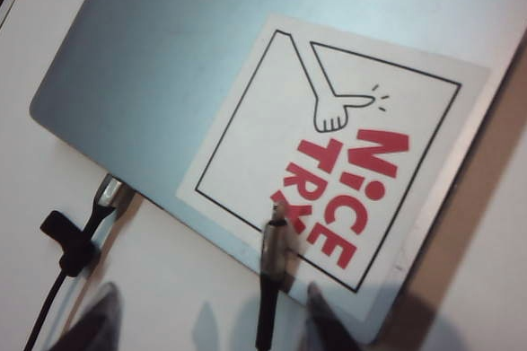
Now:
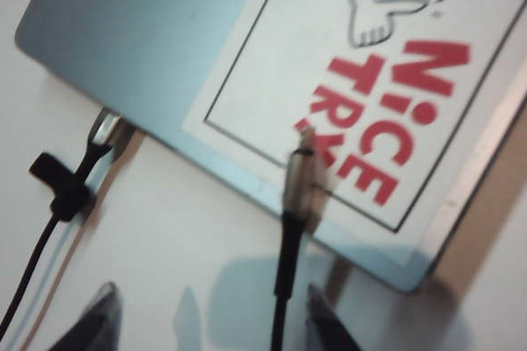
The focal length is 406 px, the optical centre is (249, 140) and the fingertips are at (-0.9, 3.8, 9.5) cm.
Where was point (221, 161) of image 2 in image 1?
[210, 225]
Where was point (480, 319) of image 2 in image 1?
out of view
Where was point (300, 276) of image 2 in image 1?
[279, 328]
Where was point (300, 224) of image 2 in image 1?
[276, 285]
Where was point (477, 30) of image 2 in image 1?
[413, 123]
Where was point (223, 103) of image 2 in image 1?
[210, 176]
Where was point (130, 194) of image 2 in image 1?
[131, 250]
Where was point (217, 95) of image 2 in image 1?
[206, 169]
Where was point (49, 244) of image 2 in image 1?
[58, 298]
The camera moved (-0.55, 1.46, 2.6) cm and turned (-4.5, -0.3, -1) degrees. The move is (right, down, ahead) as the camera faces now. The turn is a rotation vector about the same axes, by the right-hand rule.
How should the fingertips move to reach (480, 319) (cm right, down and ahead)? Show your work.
In image 1: out of view, so can't triangulate
Depth by eye ≈ 11.4 cm
Right of the camera = (x − centre x) × depth / focal length = (480 − 249) × 11.4 / 406 = 6.5 cm
Down from the camera = (y − centre y) × depth / focal length = (319 − 140) × 11.4 / 406 = 5.0 cm
From the fingertips = (right, down, depth) − fingertips = (6.5, 5.0, 11.4) − (-0.9, 3.8, 9.5) = (7.4, 1.2, 1.9) cm
Between the fingers? no
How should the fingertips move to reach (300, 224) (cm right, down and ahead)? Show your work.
In image 1: (276, 285)
Lens distortion: small
Corrected for the turn = (276, 285) rotated by (4.5, 0.3, 1) degrees = (275, 250)
Disparity in y = 250 − 224 = 26 px
Pixels from centre = 250 − 140 = 110 px
Depth = (focal length × move down − pixels from centre × move ahead) / disparity = (406 × 1.46 − 110 × 2.6) / 26 = (592.76 − 286) / 26 = 306.76 / 26 = 11.8 cm
Right of the camera = (x − centre x) × depth / focal length = (300 − 249) × 11.8 / 406 = 1.5 cm
Down from the camera = (y − centre y) × depth / focal length = (224 − 140) × 11.8 / 406 = 2.4 cm
From the fingertips = (right, down, depth) − fingertips = (1.5, 2.4, 11.8) − (-0.9, 3.8, 9.5) = (2.4, -1.4, 2.3) cm
Between the fingers? no
